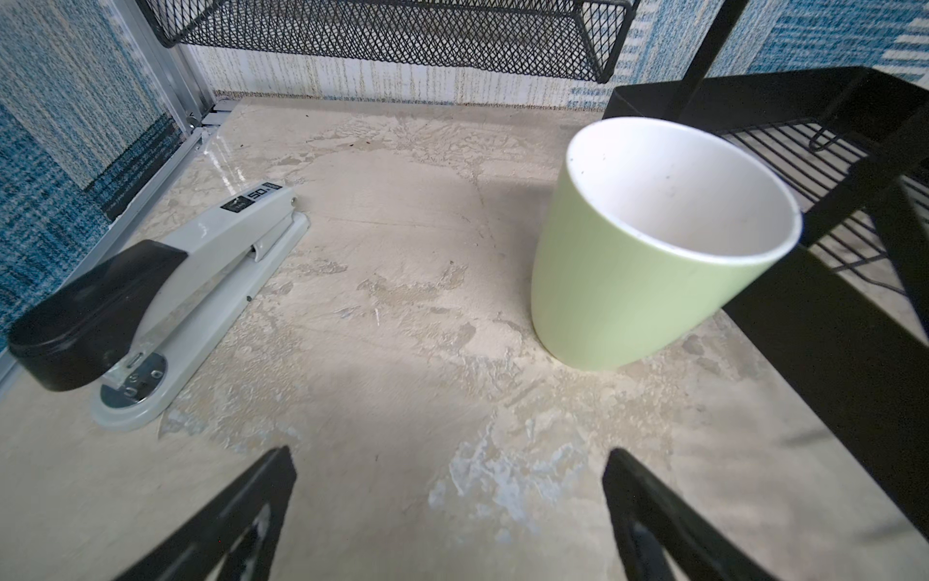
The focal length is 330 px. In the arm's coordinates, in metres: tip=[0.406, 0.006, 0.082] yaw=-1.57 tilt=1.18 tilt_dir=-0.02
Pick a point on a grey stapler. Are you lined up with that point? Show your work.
Grey stapler: pixel (165, 302)
Where the gripper would land if lowered vertically: (443, 505)
Gap right in the image ≈ -0.135 m
Gap up in the image ≈ 0.072 m
Image right, in the arm's axes = (cos(yaw), sin(yaw)) = (cos(-1.57), sin(-1.57)) = (0.001, -1.000)
Image up, in the arm's axes = (-sin(yaw), cos(yaw)) = (1.000, 0.001)
Move = gap right × image right + gap up × image up = -0.135 × (0.001, -1.000) + 0.072 × (1.000, 0.001) = (0.072, 0.135) m
New position = tip + move = (0.406, 0.006) + (0.072, 0.135) = (0.478, 0.141) m
Length of the move = √(0.072² + 0.135²) = 0.153 m
Lined up (within 0.02 m)? 0.153 ≥ 0.02, so no
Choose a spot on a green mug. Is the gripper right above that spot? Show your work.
Green mug: pixel (643, 261)
Where the gripper would land if lowered vertically: (443, 505)
Gap right in the image ≈ 0.064 m
Gap up in the image ≈ 0.053 m
Image right, in the arm's axes = (cos(yaw), sin(yaw)) = (cos(-1.57), sin(-1.57)) = (0.001, -1.000)
Image up, in the arm's axes = (-sin(yaw), cos(yaw)) = (1.000, 0.001)
Move = gap right × image right + gap up × image up = 0.064 × (0.001, -1.000) + 0.053 × (1.000, 0.001) = (0.053, -0.064) m
New position = tip + move = (0.406, 0.006) + (0.053, -0.064) = (0.459, -0.058) m
Length of the move = √(0.053² + (-0.064)²) = 0.083 m
Lined up (within 0.02 m)? 0.083 ≥ 0.02, so no
